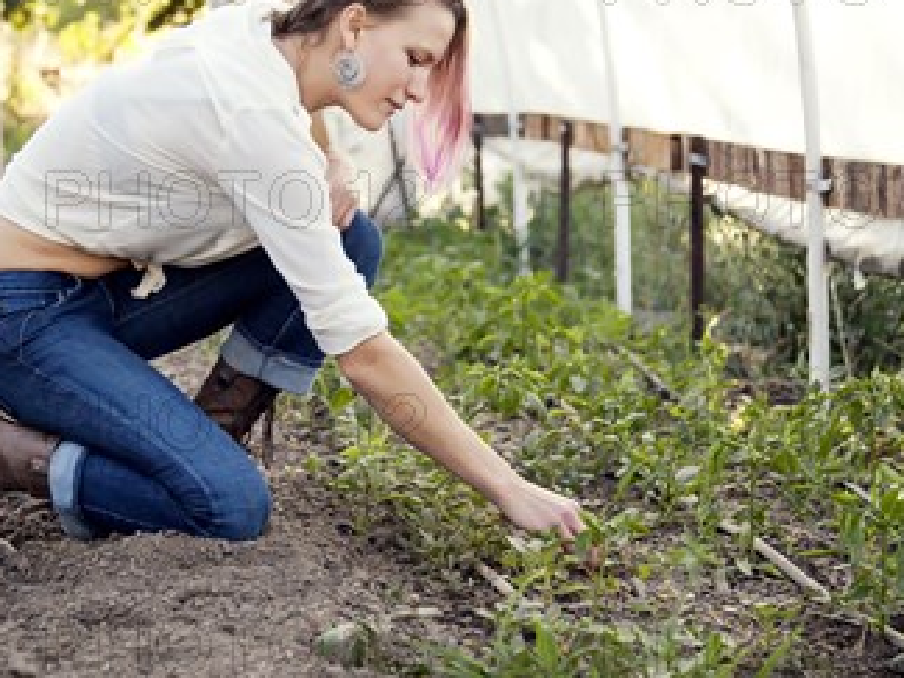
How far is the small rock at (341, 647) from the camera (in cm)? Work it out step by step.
Opposite edges: (314, 644), (376, 644)
Real span ≈ 8.8 cm
Span in pixels = 376 − 314 = 62 px
Focal length ≈ 1950 px
Distance = focal length × real span ÷ span in pixels = 1950 × 8.8 ÷ 62 = 276.8 cm
